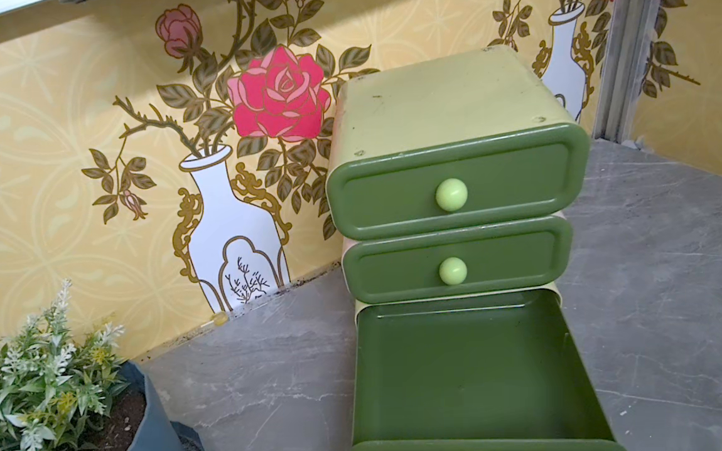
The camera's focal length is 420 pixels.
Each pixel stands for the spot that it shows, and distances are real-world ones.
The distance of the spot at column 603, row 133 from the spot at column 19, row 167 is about eighty-eight centimetres.
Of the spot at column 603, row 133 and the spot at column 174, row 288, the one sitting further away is the spot at column 603, row 133.
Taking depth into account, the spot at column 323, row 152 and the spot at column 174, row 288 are twenty-seven centimetres apart.
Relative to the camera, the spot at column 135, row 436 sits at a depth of thirty centimetres.
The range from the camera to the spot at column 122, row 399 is thirty-one centimetres.
